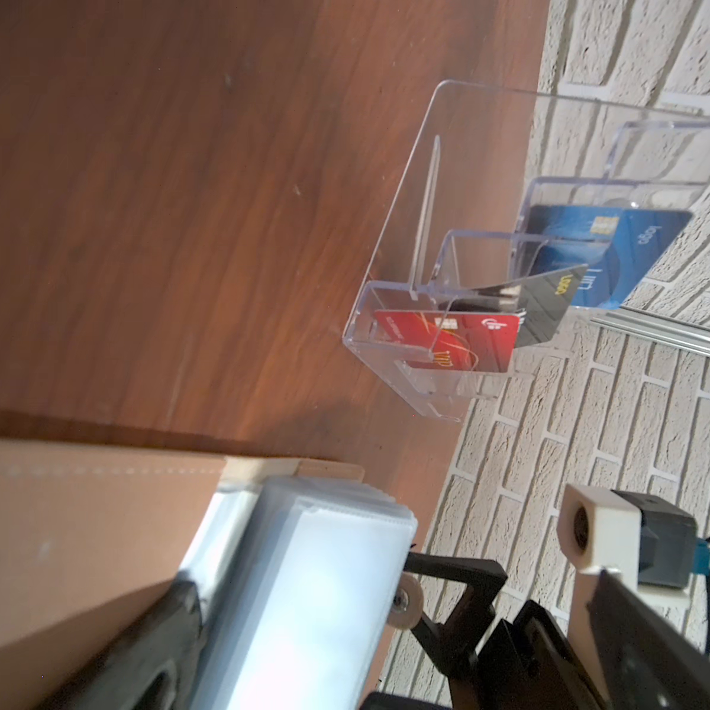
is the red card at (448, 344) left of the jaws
no
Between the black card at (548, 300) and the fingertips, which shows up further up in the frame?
the black card at (548, 300)
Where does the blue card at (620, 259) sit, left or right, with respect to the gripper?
right
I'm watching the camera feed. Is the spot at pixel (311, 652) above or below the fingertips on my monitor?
below
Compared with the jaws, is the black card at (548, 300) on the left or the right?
right
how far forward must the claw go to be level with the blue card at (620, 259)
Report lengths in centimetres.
9.9 centimetres
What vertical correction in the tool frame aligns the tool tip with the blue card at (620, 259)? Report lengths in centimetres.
up 5.1 centimetres
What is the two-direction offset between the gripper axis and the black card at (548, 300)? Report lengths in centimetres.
right 5.9 centimetres / up 3.9 centimetres
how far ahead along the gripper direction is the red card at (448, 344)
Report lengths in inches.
3.5 inches
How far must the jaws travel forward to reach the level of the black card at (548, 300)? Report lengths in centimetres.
8.7 centimetres
